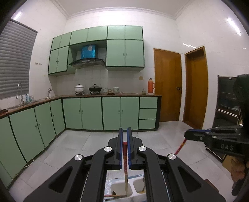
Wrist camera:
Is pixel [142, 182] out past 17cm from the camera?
yes
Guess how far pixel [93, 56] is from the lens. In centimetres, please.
The camera is 187.5cm from pixel [93, 56].
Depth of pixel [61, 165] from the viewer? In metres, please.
Maybe 0.865m.
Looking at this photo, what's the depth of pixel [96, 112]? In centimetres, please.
Pixel [96, 112] sits about 187.3cm away.
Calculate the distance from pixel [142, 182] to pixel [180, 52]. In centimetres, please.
Looks like 312.6cm.
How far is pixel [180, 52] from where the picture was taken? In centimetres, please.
About 217.0cm from the camera.
